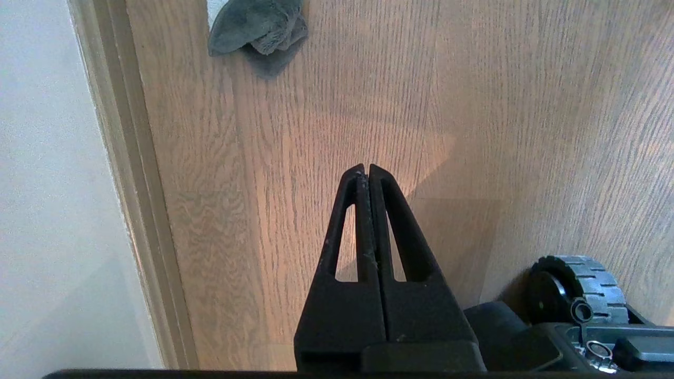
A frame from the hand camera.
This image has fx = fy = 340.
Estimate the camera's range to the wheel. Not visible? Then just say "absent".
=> about 444 millimetres
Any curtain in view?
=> no
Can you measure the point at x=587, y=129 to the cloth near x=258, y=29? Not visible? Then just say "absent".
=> about 441 millimetres
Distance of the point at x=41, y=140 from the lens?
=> about 303 millimetres
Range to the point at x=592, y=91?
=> about 440 millimetres
